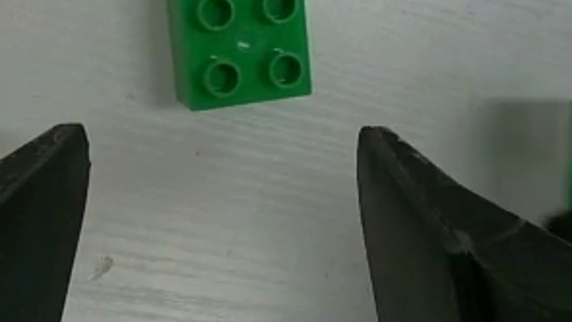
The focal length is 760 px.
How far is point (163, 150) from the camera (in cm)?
20.0
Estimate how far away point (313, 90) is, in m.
0.210
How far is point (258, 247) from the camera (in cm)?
21.0
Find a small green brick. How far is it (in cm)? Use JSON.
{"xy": [239, 28], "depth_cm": 18.3}
